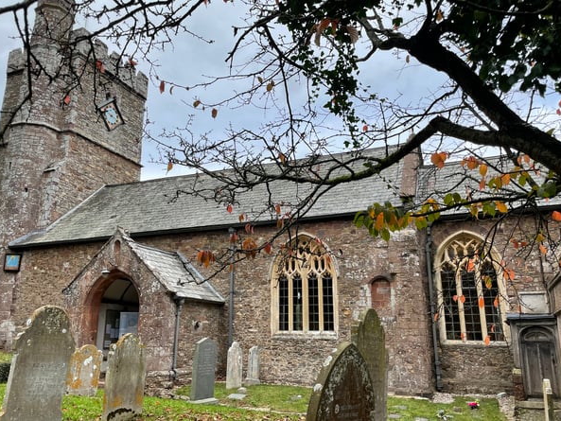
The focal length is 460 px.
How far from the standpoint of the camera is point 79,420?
24.8 ft

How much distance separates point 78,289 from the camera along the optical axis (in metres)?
14.2

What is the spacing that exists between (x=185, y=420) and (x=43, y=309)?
9.79 ft

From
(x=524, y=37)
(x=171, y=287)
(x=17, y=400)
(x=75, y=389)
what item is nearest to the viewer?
(x=524, y=37)

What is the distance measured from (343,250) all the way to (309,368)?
11.9 feet

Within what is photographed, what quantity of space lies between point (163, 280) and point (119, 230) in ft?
7.97

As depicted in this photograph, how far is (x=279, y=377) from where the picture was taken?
13.9 meters

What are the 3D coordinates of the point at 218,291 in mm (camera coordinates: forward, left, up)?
(15334, 2079, -2707)

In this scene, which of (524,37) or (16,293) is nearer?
(524,37)

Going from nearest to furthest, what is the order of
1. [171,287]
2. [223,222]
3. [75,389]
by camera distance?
[75,389]
[171,287]
[223,222]

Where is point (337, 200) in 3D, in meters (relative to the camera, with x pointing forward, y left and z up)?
(15.18, -1.85, 0.34)

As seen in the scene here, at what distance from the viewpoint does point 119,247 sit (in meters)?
13.9

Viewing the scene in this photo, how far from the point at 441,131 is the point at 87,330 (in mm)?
13203

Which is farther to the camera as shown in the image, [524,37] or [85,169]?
[85,169]

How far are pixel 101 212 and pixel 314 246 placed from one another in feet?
32.5

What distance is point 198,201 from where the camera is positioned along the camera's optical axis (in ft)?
59.1

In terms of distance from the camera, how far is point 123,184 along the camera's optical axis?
21.6 meters

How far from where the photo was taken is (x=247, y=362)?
14272 millimetres

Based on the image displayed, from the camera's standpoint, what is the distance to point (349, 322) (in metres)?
13.6

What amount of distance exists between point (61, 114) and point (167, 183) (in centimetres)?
600

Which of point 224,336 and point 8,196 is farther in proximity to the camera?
point 8,196

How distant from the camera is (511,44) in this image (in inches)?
147

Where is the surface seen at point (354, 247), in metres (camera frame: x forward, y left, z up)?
(14.04, -2.23, -1.11)
